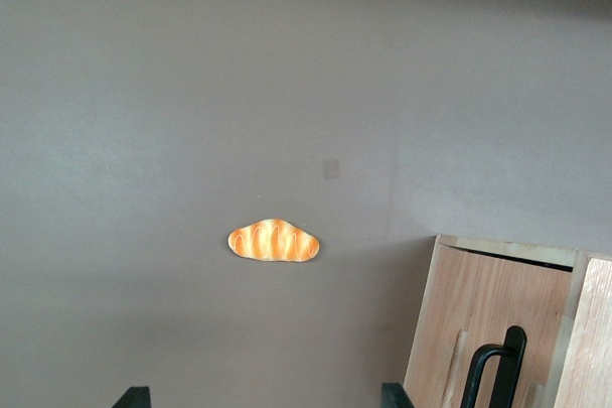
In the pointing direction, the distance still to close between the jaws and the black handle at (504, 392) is 0.17 m.
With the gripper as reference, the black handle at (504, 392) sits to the right.
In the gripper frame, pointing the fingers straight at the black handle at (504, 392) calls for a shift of 0.20 m right and 0.11 m down.
